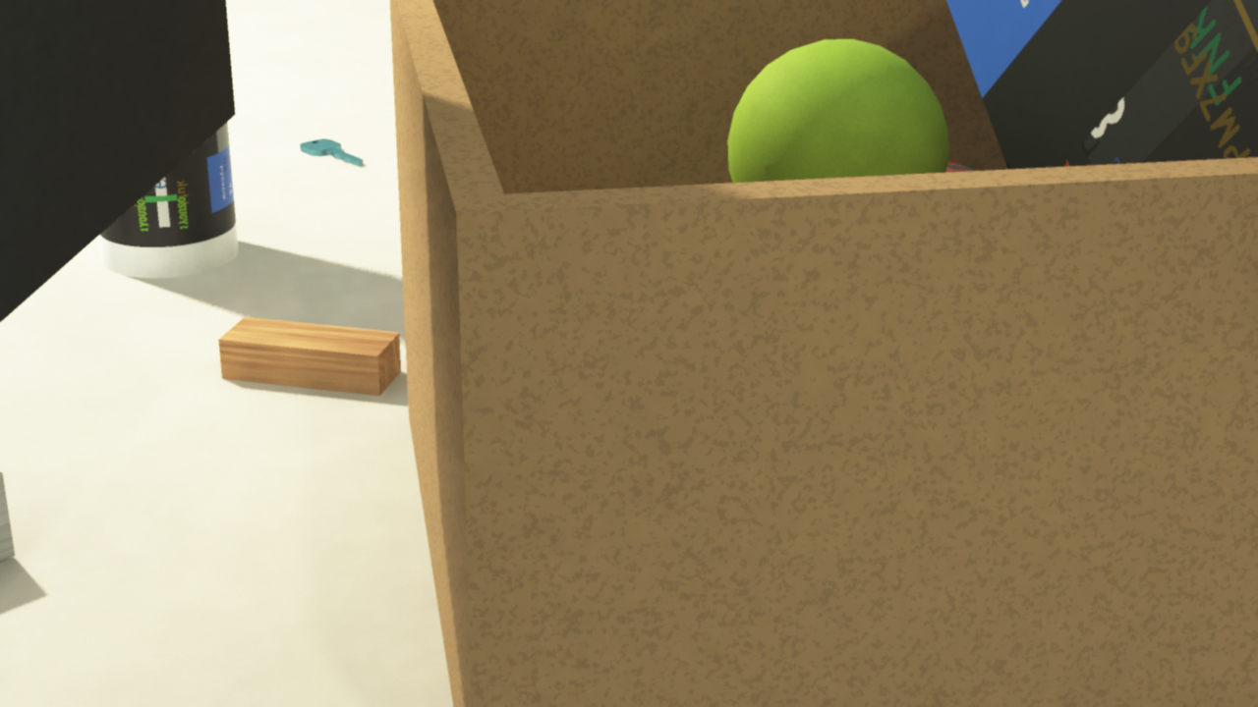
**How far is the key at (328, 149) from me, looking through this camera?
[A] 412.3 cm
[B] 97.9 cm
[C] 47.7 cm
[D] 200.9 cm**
[B]

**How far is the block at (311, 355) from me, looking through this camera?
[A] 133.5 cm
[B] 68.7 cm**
[B]

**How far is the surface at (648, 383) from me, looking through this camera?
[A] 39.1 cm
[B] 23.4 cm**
[A]

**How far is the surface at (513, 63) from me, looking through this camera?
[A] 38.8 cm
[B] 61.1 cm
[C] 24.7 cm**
[B]

